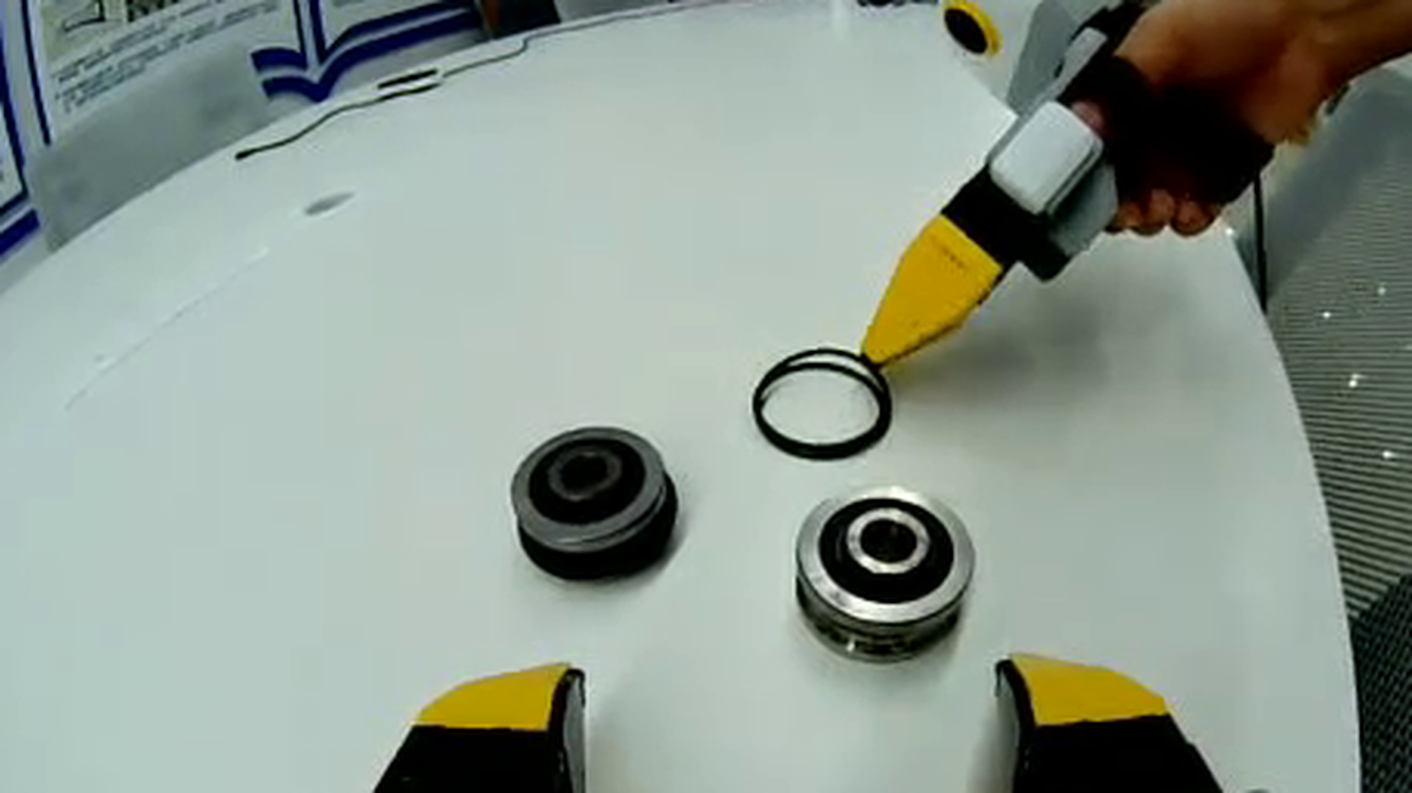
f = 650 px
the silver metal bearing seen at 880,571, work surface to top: 2.1 cm
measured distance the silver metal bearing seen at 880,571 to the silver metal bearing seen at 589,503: 7.1 cm
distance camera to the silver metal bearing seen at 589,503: 15.3 cm
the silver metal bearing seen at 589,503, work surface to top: 2.1 cm
